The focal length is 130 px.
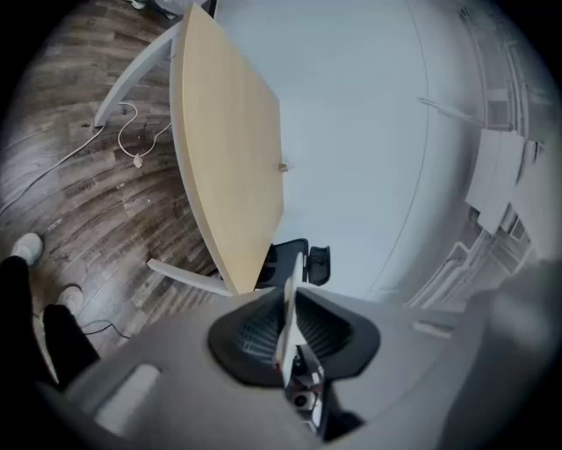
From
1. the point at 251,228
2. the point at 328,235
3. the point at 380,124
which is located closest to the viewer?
the point at 251,228

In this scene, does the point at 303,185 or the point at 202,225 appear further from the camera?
the point at 303,185

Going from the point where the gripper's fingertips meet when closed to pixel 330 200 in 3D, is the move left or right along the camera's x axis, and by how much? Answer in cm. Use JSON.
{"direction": "right", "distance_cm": 42.7}

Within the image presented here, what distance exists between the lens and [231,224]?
41.7 cm

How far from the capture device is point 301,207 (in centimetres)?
127.8

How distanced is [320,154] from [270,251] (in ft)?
3.138

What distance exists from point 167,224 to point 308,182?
1.197 m

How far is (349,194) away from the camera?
1141 mm

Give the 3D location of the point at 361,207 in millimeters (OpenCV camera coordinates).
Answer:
(751, -155, 1185)

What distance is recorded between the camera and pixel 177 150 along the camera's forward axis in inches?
8.43

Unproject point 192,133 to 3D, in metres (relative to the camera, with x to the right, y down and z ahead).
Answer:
(-0.193, -0.192, 0.215)

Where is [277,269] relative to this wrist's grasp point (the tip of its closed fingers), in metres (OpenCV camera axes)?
(-0.069, 0.332, 0.975)

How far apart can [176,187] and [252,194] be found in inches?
30.49

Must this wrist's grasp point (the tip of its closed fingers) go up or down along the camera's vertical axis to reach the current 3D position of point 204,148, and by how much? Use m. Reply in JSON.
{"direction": "up", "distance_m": 0.232}

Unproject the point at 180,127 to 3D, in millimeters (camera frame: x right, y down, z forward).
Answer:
(-205, -191, 187)

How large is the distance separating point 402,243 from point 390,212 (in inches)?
20.70

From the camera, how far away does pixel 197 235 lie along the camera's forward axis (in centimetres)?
110.9

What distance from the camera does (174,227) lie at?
86.0 centimetres

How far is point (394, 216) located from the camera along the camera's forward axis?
3.821 ft

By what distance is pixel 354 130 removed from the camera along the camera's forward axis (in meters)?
0.866

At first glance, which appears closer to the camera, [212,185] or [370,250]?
[212,185]

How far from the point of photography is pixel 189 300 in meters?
0.973

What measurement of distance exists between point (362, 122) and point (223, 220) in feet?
4.005

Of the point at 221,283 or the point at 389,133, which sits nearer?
the point at 221,283

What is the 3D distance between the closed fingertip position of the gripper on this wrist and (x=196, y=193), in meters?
0.294

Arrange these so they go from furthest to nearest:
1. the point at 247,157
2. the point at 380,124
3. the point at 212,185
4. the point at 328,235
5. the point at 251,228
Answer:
the point at 328,235 > the point at 380,124 > the point at 251,228 > the point at 247,157 > the point at 212,185

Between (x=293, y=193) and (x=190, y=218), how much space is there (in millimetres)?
957
